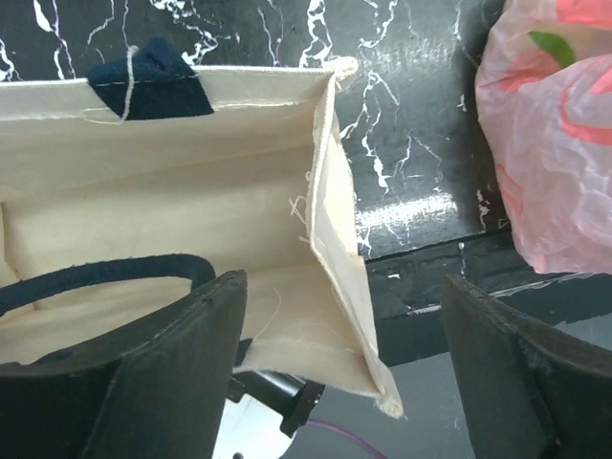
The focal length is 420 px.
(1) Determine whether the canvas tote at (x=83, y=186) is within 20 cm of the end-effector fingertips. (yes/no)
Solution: No
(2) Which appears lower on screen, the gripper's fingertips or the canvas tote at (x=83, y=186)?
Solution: The gripper's fingertips
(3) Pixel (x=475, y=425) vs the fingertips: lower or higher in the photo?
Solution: Lower
